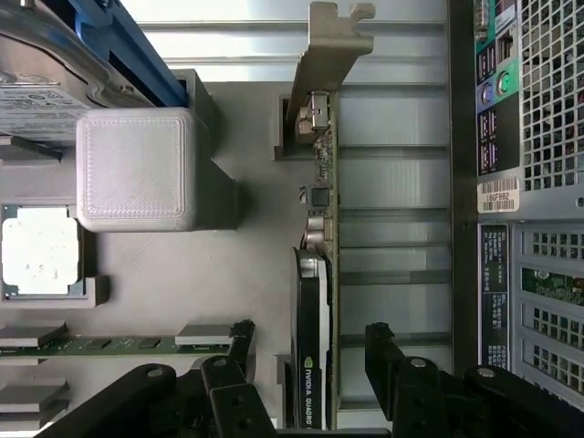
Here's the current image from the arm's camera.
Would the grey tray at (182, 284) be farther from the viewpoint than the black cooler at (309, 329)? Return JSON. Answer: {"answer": true}
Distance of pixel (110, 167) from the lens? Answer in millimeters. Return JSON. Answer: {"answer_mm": 81}
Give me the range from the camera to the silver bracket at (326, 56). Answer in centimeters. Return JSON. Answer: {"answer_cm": 10.9}
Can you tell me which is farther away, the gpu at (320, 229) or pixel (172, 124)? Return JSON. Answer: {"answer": "gpu at (320, 229)"}
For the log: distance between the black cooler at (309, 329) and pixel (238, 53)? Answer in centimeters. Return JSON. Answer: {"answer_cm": 17.7}
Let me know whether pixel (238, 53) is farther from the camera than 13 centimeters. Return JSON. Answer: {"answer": true}
